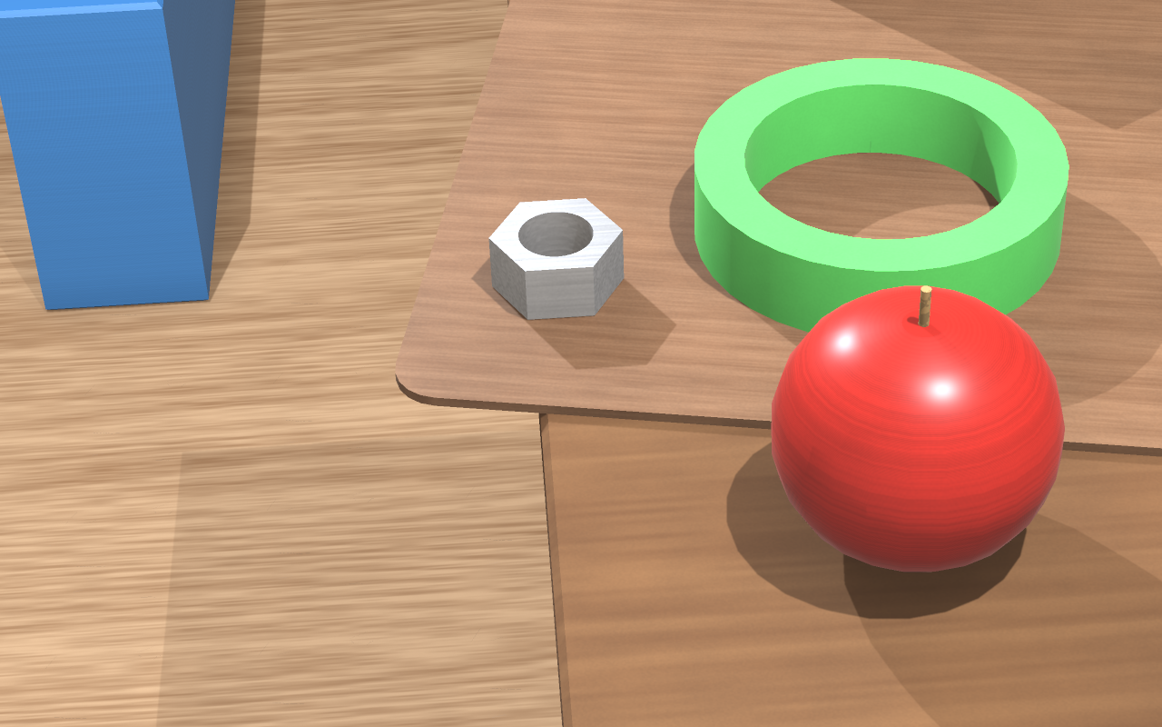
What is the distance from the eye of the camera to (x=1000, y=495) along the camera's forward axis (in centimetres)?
56.9

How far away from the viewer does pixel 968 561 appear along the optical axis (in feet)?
1.918

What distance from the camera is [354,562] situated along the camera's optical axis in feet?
5.963

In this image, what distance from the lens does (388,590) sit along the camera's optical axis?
1794 millimetres

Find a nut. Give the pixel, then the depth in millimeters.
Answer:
(556,258), 674 millimeters

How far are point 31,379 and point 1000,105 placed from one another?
1.402 m

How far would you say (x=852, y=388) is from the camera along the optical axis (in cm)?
56.9

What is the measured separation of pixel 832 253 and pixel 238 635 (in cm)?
116.7

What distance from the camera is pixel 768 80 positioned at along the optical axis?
28.61 inches

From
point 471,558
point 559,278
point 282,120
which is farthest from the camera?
point 282,120

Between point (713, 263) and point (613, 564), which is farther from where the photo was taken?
point (713, 263)

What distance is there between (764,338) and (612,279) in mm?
47

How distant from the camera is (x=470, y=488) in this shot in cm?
187.7

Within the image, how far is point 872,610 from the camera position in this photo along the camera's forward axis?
0.595 metres

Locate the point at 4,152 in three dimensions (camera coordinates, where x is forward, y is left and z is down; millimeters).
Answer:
(2247, 522, -191)

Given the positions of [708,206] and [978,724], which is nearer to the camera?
[978,724]

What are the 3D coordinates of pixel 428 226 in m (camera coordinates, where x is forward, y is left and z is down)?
(2.138, 0.131, -0.118)
